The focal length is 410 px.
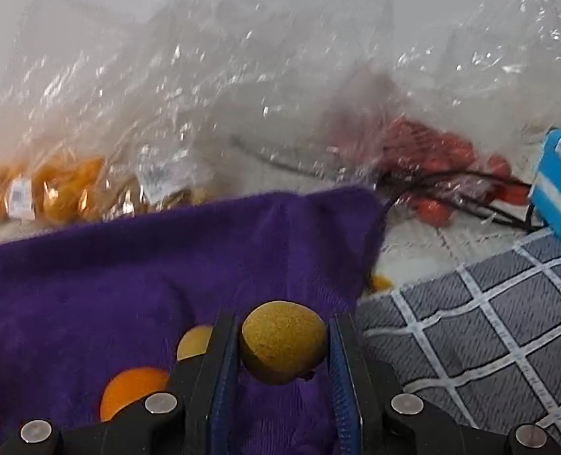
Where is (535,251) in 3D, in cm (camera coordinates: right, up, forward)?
(15.1, -1.5, 21.1)

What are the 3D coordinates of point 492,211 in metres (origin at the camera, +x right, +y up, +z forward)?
(0.146, 0.011, 0.257)

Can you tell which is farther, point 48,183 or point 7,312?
point 48,183

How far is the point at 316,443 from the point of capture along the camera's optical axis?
0.147 metres

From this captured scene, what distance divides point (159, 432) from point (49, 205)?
0.312 metres

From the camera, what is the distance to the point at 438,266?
0.764 feet

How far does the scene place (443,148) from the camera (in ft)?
0.960

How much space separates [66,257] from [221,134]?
0.141 meters

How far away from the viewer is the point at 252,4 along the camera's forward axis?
198mm

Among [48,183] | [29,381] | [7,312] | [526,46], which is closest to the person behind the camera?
[29,381]

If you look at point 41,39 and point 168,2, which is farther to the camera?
point 168,2

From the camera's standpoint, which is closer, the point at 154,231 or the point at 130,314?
the point at 130,314

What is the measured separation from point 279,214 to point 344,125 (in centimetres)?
7.7

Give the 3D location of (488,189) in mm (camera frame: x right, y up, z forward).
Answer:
(152, 28, 273)

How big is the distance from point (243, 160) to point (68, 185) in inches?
6.46

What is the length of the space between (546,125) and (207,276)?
0.348 m

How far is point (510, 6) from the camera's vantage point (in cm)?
27.3

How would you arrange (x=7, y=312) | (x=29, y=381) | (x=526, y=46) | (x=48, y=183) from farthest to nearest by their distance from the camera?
(x=48, y=183), (x=526, y=46), (x=7, y=312), (x=29, y=381)

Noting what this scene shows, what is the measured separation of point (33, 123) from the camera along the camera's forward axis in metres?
0.332

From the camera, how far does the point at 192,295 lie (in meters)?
0.238

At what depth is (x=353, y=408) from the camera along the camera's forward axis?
79 mm

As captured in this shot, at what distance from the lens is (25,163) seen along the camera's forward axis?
1.132 feet

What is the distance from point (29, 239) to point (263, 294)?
0.179 m
